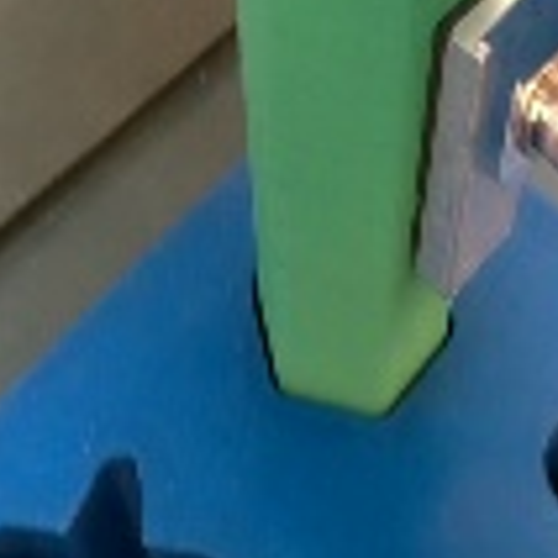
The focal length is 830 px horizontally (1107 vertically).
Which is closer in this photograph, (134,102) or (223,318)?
(223,318)

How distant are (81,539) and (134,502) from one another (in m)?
0.013

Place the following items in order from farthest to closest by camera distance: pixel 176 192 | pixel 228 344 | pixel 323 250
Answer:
1. pixel 176 192
2. pixel 228 344
3. pixel 323 250

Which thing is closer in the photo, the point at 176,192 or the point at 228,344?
the point at 228,344

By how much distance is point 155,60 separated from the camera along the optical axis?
0.279 m

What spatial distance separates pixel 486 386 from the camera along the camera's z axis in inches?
6.44

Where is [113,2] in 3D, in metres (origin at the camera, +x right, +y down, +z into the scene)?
(-0.053, -0.067, 0.271)

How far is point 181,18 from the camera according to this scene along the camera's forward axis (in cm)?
28.2

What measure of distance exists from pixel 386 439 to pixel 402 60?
59 millimetres

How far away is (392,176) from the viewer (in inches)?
5.49

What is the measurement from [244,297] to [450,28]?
0.073 m

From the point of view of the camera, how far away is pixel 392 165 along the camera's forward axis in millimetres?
138

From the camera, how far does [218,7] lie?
28.9 centimetres

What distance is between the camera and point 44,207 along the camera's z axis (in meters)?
0.264

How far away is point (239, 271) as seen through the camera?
18.5cm

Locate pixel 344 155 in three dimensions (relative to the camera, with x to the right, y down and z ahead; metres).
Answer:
(0.011, -0.016, 0.139)

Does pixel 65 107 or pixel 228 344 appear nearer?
pixel 228 344

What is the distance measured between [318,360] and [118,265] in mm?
110

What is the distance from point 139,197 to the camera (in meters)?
0.265

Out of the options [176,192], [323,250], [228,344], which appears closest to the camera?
[323,250]

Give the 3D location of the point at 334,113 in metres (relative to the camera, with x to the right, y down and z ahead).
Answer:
(0.009, -0.020, 0.135)

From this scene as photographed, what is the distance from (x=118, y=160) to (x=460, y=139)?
166mm

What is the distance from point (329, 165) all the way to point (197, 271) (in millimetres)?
54
